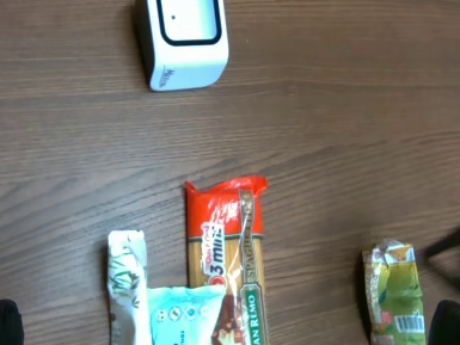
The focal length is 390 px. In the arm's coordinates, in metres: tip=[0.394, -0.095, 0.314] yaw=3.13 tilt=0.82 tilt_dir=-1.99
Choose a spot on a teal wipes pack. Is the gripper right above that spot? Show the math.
Teal wipes pack: at (184, 308)
Spot straight below the gripper: (89, 300)
Error right in the picture ≈ 0.085 m
Error up in the picture ≈ -0.007 m
Picture right, in the arm's axes = (cos(yaw), sin(yaw)) = (cos(3.13), sin(3.13)) = (-1.000, 0.012)
Picture up, in the arm's axes = (-sin(yaw), cos(yaw)) = (-0.012, -1.000)
Move = error right × picture right + error up × picture up = 0.085 × (-1.000, 0.012) + (-0.007) × (-0.012, -1.000) = (-0.085, 0.008) m
New position = tip + move = (0.394, -0.095) + (-0.085, 0.008) = (0.309, -0.087) m
Length of the move = √((-0.085)² + 0.008²) = 0.085 m
Lined up (within 0.02 m)? 0.085 ≥ 0.02, so no
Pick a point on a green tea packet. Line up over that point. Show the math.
Green tea packet: at (393, 291)
Spot straight below the gripper: (89, 300)
Error right in the picture ≈ 0.331 m
Error up in the picture ≈ 0.012 m
Picture right, in the arm's axes = (cos(yaw), sin(yaw)) = (cos(3.13), sin(3.13)) = (-1.000, 0.012)
Picture up, in the arm's axes = (-sin(yaw), cos(yaw)) = (-0.012, -1.000)
Move = error right × picture right + error up × picture up = 0.331 × (-1.000, 0.012) + 0.012 × (-0.012, -1.000) = (-0.331, -0.008) m
New position = tip + move = (0.394, -0.095) + (-0.331, -0.008) = (0.063, -0.103) m
Length of the move = √((-0.331)² + (-0.008)²) = 0.331 m
Lined up before moving (within 0.02 m)? 0.331 ≥ 0.02, so no
